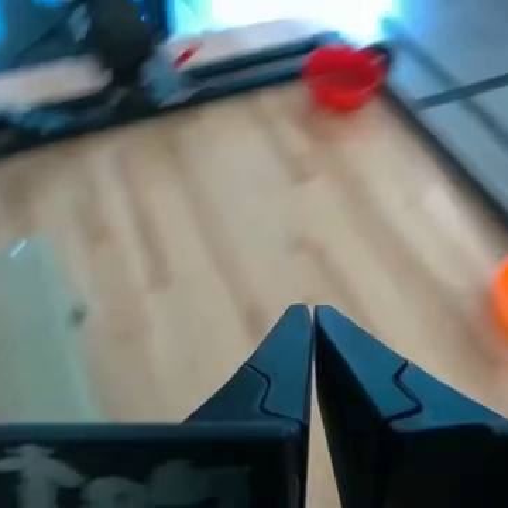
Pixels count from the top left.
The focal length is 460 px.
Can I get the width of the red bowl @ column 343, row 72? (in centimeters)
12.4

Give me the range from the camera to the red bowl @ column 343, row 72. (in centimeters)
73.6

